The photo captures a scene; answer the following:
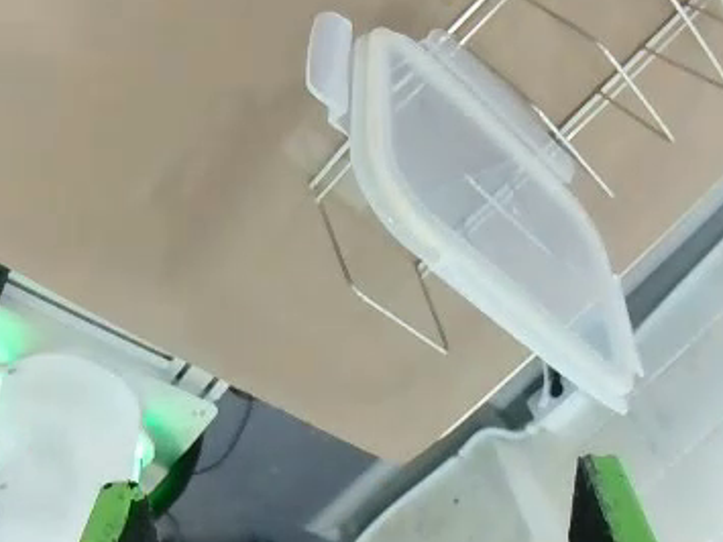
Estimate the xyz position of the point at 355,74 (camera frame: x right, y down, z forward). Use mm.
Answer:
(-3, -83, 306)

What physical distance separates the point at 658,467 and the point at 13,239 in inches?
55.00

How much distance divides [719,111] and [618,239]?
0.353 feet

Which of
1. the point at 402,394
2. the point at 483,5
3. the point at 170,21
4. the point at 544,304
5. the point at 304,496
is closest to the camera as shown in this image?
the point at 544,304

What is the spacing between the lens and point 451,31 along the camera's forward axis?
14.41 inches

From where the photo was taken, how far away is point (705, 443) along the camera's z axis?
1.37 metres

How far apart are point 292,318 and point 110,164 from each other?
0.14 meters

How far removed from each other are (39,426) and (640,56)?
1.348 feet

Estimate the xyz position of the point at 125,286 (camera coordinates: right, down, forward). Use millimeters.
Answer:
(-132, 7, 402)

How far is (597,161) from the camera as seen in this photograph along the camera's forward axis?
0.43 meters

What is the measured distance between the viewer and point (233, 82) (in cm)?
35.8

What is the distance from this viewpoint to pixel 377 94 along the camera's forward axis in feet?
0.98

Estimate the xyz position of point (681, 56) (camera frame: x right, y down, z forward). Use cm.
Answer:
(18.7, -13.0, 40.0)

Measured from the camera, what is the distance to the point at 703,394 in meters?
1.42

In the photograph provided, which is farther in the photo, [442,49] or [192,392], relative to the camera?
[192,392]

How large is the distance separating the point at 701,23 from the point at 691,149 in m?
0.08

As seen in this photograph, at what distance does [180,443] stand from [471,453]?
131.8 centimetres

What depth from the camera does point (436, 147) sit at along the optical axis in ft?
1.06

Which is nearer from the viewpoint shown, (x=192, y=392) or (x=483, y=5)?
(x=483, y=5)

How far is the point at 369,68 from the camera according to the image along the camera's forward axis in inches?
12.16

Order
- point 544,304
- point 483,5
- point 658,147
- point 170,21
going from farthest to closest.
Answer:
point 658,147 > point 483,5 > point 170,21 > point 544,304

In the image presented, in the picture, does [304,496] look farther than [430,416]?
Yes

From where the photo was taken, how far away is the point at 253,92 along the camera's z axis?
36.2 centimetres
